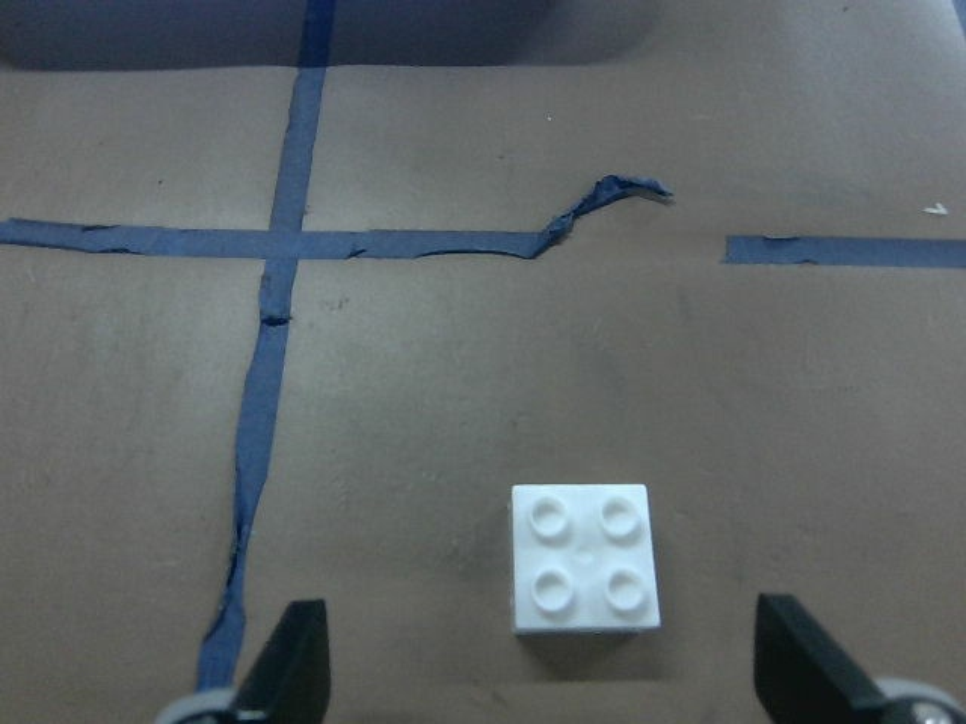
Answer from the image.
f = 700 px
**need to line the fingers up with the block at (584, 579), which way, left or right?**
Right

